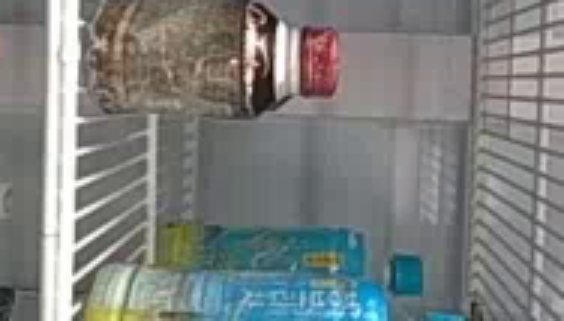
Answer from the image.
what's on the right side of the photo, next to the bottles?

a wire rack

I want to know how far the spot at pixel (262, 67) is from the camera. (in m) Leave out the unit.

0.33

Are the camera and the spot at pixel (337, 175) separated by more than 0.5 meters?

Yes.

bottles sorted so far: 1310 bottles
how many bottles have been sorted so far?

1310 bottles

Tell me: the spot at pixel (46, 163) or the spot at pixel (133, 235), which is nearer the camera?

spot at pixel (46, 163)

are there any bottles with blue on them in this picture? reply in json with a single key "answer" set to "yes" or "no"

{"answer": "yes"}

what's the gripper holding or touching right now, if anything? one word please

nothing

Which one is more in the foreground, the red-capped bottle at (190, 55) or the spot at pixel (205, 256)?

red-capped bottle at (190, 55)

